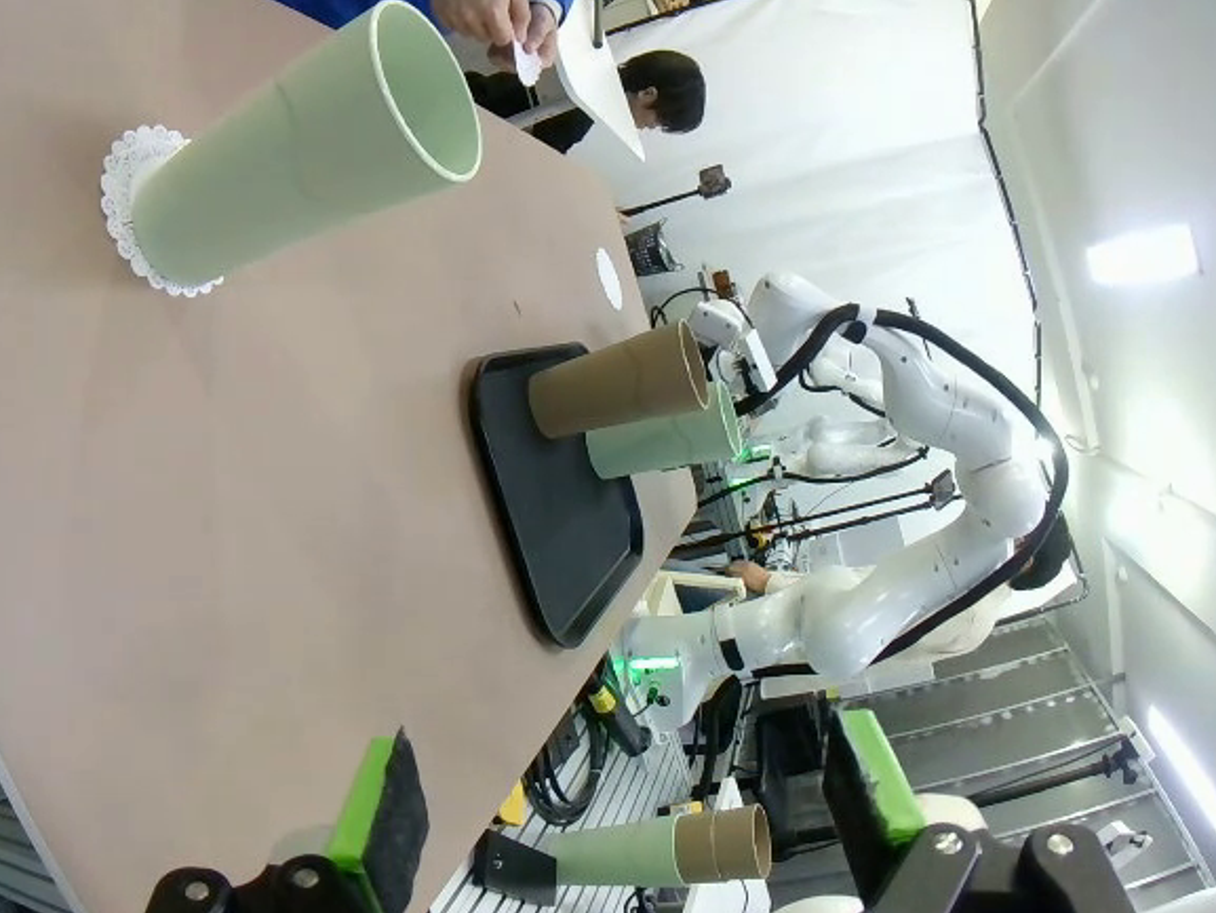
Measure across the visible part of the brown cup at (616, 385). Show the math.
True size ≈ 7.1 cm
Edge pixels: (607, 347), (626, 423)
Apparent size = √((626 − 607)² + (423 − 347)²) = 78 px
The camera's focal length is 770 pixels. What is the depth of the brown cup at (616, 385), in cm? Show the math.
Distance = focal length × true size ÷ apparent size = 770 × 7.1 ÷ 78 = 70.1 cm
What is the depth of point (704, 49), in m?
2.716
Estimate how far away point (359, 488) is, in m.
0.441
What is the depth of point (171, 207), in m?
0.288
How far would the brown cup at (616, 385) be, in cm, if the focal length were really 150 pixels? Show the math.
Distance = focal length × true size ÷ apparent size = 150 × 7.1 ÷ 78 = 13.7 cm
